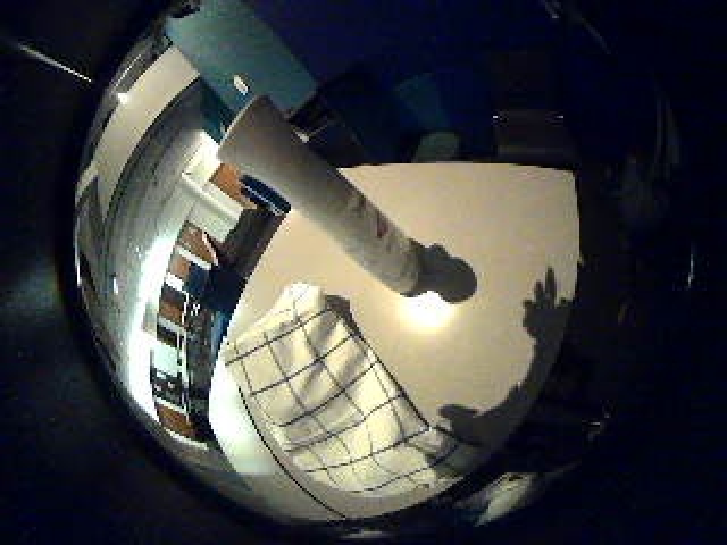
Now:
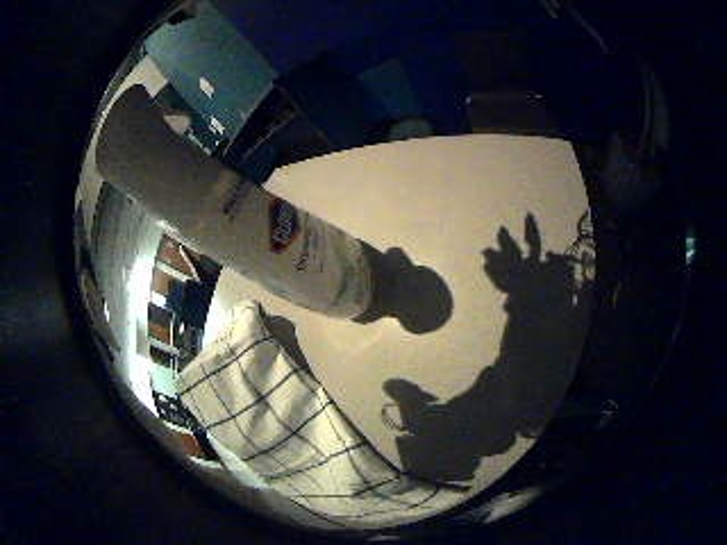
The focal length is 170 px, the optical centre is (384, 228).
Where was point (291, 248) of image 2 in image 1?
[385, 237]
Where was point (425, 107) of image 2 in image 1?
[455, 122]
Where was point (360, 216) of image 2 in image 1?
[408, 221]
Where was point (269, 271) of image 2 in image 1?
[372, 249]
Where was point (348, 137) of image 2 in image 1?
[384, 148]
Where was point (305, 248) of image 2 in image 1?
[390, 238]
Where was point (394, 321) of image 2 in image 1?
[434, 296]
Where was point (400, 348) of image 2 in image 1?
[439, 315]
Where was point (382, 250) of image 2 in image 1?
[427, 246]
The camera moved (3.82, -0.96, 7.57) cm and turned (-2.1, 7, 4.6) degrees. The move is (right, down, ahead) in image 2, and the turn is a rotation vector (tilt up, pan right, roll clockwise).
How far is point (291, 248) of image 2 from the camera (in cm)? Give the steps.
In image 1: (385, 237)
Lens distortion: too large to triangulate
Depth ≈ 9.9 cm
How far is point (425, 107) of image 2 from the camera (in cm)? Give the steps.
In image 1: (455, 122)
Lens distortion: too large to triangulate
Depth ≈ 102.6 cm
